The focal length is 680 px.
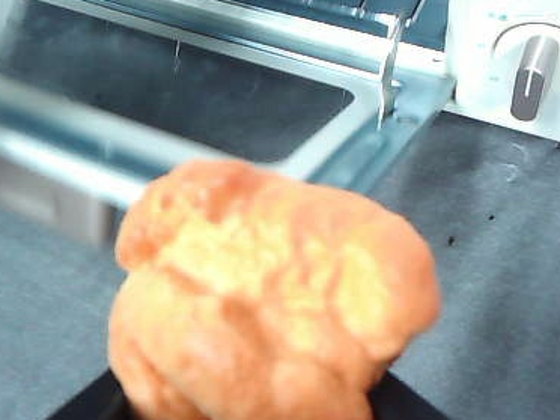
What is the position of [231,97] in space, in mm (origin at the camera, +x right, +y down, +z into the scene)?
(-27, -63, 378)

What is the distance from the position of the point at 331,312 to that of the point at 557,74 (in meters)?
0.21

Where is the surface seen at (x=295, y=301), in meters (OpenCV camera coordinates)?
(0.002, 0.013, 0.098)

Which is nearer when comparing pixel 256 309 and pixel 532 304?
pixel 256 309

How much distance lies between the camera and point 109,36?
1.356ft

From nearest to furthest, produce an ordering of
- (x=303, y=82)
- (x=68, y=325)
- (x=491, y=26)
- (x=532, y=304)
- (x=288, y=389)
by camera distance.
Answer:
(x=288, y=389) → (x=491, y=26) → (x=532, y=304) → (x=68, y=325) → (x=303, y=82)

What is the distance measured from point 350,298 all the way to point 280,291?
0.01 metres

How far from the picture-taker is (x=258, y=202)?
104 millimetres

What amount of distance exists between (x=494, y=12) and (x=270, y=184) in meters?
0.18

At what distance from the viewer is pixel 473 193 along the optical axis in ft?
1.09

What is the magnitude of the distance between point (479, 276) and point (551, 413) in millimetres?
63

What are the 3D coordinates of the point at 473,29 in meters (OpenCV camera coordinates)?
(0.075, -0.071, 0.270)

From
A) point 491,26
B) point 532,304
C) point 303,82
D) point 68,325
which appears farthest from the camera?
point 303,82

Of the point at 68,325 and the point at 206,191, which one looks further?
the point at 68,325

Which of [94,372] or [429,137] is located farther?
[429,137]

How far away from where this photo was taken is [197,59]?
1.295 ft

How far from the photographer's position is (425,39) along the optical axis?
356 mm

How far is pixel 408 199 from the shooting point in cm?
33.5

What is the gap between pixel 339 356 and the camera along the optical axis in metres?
0.10

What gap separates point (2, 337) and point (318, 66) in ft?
0.69

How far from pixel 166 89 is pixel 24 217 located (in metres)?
0.11

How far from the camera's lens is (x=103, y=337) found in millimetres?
325

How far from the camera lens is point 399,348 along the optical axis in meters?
0.10
